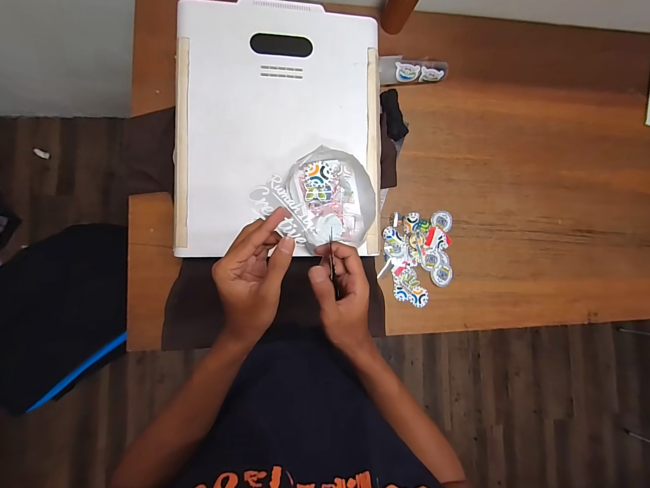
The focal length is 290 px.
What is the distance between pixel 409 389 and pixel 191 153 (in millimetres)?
1532

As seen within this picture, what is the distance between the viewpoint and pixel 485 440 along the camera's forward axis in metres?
1.592

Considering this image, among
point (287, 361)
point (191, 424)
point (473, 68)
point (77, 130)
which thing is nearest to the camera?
point (191, 424)

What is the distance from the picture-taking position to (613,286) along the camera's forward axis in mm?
861

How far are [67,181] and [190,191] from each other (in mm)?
1356

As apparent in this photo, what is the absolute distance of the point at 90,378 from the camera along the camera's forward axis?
4.276 ft

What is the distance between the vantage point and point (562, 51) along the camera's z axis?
34.39 inches

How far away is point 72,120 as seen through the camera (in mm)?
1413

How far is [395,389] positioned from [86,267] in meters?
1.118

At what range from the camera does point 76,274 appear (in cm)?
97.8

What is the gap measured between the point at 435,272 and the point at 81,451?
1.706 metres

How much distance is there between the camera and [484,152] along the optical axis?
2.706 ft

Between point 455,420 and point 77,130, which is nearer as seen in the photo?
point 77,130

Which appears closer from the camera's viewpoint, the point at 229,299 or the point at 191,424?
the point at 229,299

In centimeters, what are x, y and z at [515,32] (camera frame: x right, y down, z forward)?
(58.9, -65.4, 89.0)

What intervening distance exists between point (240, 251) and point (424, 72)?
73.8cm

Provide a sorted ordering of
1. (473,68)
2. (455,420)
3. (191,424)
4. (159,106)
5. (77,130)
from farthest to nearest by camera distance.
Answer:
1. (455,420)
2. (77,130)
3. (473,68)
4. (159,106)
5. (191,424)

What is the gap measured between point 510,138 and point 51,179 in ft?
6.437

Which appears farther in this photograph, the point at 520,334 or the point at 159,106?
the point at 520,334

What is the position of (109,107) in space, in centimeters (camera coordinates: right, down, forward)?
(-121.6, -76.8, 162.4)

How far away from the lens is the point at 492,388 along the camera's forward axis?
1628 mm

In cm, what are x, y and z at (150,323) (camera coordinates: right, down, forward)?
(-41.9, 18.9, 68.9)

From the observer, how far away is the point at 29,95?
1.415 meters
